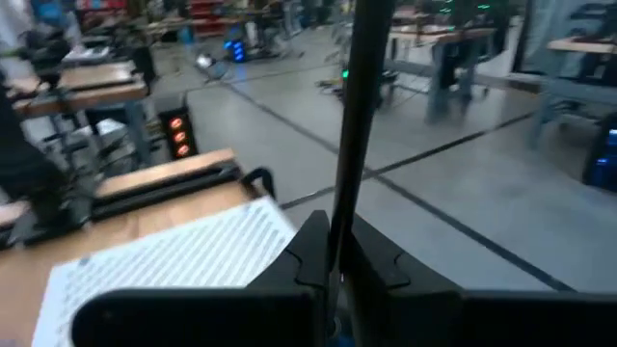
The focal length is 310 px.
The spot at (261, 147) is at a depth of 2.89 metres.
Going straight from the spot at (511, 29) to the spot at (438, 57) covers 2.43 metres.
Going straight from the spot at (240, 40) to the spot at (275, 211) covers 6.20 metres.
The distance from the spot at (261, 147) to the spot at (172, 141) is 0.76 metres.
The camera is separated from the spot at (609, 151) by 1.95 metres.
